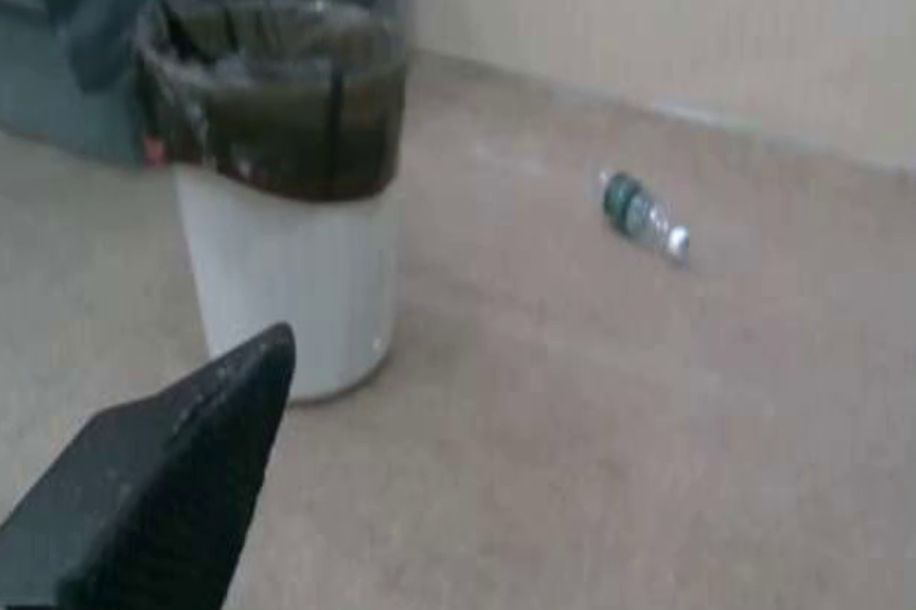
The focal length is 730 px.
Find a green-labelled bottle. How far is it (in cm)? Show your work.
Location: (642, 211)
Endpoints: (600, 178), (685, 263)
Apparent span = √((685 − 600)² + (263 − 178)²) = 120 px
Physical span ≈ 16.6 cm
Depth = focal length × physical span ÷ apparent span = 730 × 16.6 ÷ 120 = 101.0 cm
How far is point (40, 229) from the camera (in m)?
0.929
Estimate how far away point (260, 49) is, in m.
0.776
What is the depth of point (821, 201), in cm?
120.9
